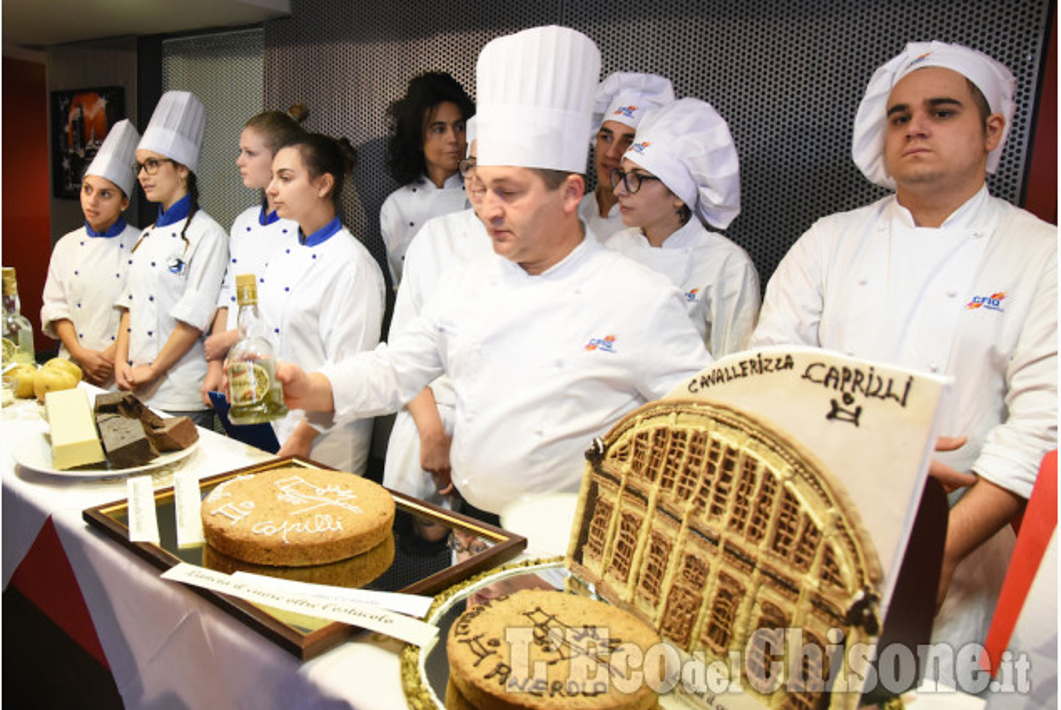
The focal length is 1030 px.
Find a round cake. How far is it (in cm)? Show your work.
Location: (296, 517)
Endpoints: (203, 520), (393, 513)
Span in pixels = √((393 − 203)² + (520 − 513)²) = 190 px
Real span ≈ 26.9 cm
Distance from the camera = focal length × real span / span in pixels = 1030 × 26.9 / 190 = 145.8 cm
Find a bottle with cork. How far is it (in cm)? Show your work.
Location: (253, 363)
Endpoints: (244, 274), (258, 423)
Span in pixels = √((258 − 244)² + (423 − 274)²) = 150 px
Real span ≈ 24.7 cm
Distance from the camera = focal length × real span / span in pixels = 1030 × 24.7 / 150 = 169.6 cm
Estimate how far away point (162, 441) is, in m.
1.91
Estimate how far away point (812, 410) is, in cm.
105.6
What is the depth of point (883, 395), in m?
1.00
